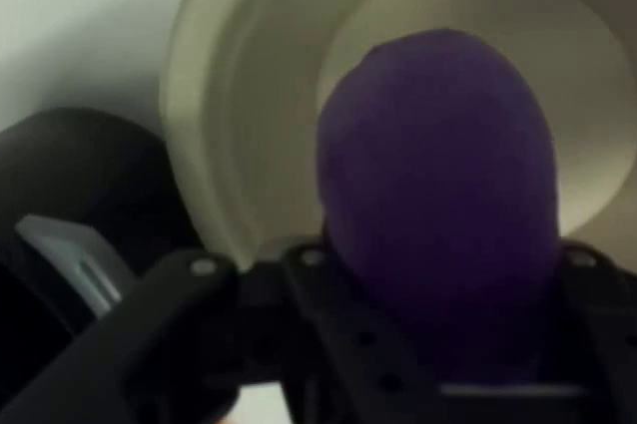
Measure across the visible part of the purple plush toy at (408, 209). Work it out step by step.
True span ~ 4.1 cm
Edge pixels: (326, 214), (556, 201)
Span in the image = sqrt((556 - 326)**2 + (214 - 201)**2) = 230 px
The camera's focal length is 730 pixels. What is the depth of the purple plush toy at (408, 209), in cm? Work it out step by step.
Distance = focal length * true span / span in the image = 730 * 4.1 / 230 = 13.0 cm
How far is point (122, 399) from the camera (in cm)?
9.3
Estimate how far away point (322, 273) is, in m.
0.12
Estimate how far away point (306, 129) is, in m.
0.23
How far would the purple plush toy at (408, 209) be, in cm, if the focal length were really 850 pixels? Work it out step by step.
Distance = focal length * true span / span in the image = 850 * 4.1 / 230 = 15.2 cm
